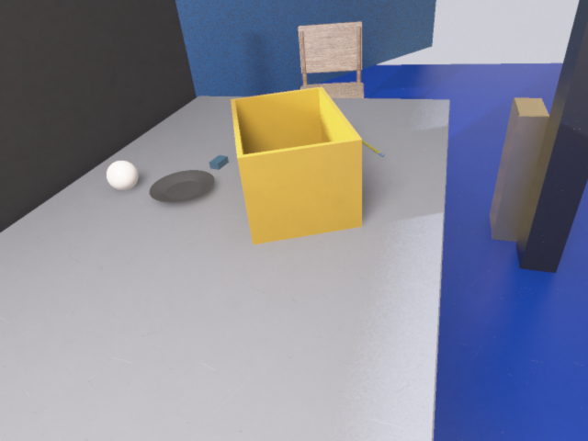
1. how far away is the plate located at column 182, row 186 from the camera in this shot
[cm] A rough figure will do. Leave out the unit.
95
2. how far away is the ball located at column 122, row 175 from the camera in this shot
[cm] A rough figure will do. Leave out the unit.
93
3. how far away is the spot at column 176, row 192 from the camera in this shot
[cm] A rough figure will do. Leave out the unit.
93
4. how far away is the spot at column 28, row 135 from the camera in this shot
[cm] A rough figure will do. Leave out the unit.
92
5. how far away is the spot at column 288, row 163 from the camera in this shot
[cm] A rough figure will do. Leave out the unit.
68
